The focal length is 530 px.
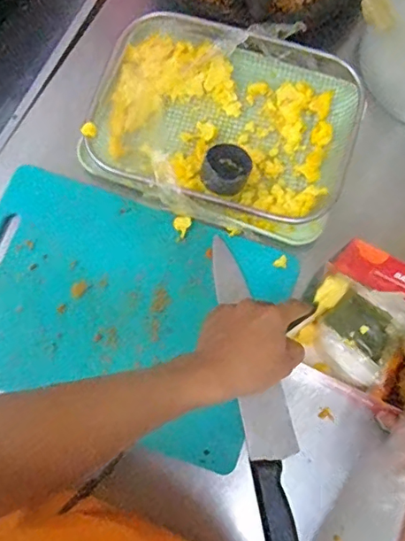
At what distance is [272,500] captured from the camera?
52.6 centimetres

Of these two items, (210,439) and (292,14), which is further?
(292,14)

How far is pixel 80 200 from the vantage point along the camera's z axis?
2.005ft

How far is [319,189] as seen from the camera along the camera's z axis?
1.930ft

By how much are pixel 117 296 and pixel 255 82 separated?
1.009 feet

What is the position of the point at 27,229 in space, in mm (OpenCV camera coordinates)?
(-199, -46, 600)

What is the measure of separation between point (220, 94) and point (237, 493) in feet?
1.492

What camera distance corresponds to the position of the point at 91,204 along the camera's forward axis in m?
0.610

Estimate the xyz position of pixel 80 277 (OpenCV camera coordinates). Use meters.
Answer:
(-0.136, 0.008, 0.587)

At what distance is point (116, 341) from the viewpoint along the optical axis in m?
0.571

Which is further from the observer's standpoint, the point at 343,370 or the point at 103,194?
the point at 103,194

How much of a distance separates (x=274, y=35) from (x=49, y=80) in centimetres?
28.1

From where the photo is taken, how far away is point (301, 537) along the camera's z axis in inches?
20.12

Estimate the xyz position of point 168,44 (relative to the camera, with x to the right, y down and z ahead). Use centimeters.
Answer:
(-4.0, -26.5, 62.0)

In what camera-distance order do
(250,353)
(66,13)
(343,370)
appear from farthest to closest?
1. (66,13)
2. (343,370)
3. (250,353)

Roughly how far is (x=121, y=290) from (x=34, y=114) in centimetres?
25.5

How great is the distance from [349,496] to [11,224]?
1.581ft

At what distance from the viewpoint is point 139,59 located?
619mm

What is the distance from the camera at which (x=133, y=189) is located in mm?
594

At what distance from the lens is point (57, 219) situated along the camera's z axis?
1.979 ft

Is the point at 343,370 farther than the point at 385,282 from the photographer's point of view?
Yes

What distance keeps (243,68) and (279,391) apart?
38.2 centimetres

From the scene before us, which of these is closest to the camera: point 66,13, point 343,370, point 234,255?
point 343,370
